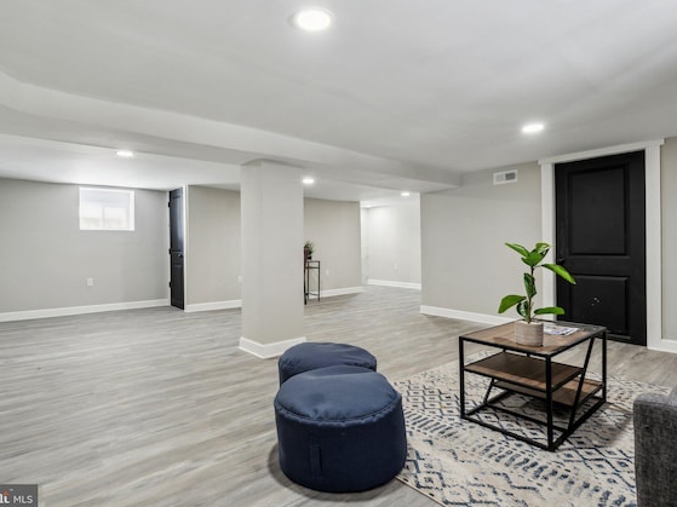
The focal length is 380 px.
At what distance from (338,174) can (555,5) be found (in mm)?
3154

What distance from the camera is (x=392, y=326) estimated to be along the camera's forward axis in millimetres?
5392

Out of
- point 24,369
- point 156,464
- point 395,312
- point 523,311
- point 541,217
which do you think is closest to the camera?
point 156,464

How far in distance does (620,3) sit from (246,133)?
9.06ft

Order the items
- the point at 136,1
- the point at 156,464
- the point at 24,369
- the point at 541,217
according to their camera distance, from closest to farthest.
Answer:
1. the point at 136,1
2. the point at 156,464
3. the point at 24,369
4. the point at 541,217

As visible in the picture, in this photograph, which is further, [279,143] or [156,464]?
[279,143]

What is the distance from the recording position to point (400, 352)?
4077 millimetres

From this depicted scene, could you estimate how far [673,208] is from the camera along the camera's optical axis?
155 inches

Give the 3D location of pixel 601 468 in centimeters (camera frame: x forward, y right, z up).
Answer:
(192, 132, -109)

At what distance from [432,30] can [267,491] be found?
2.38 metres

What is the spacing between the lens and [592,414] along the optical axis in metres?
2.53

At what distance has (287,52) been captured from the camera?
6.99 ft

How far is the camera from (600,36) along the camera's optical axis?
197 centimetres

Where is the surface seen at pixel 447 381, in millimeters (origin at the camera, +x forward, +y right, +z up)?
(3157, 898, -1057)

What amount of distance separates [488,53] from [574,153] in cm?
307

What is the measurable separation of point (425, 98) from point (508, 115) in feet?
2.82

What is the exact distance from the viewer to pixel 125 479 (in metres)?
1.92

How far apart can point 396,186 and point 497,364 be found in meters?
3.68

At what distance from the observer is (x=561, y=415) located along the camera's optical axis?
2.52m

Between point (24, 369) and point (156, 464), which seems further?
point (24, 369)

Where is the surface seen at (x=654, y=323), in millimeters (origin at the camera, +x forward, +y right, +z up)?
(4040, 3347, -744)

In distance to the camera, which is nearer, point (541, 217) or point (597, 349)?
point (597, 349)

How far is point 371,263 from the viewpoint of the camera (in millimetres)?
11024
